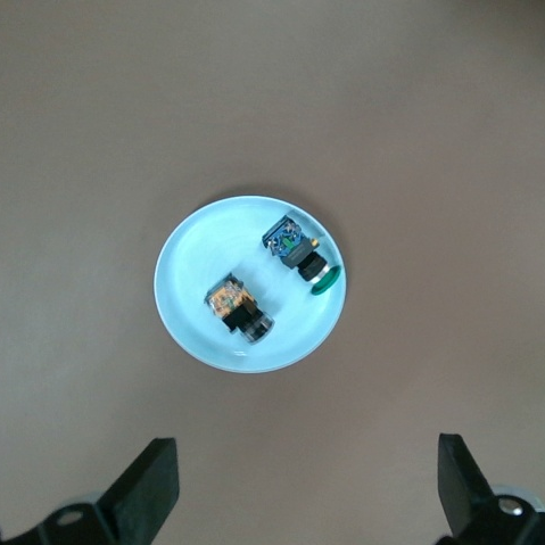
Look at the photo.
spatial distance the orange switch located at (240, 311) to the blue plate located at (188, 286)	62 mm
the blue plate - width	187 mm
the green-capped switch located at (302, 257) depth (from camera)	420 mm
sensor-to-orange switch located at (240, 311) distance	427 mm
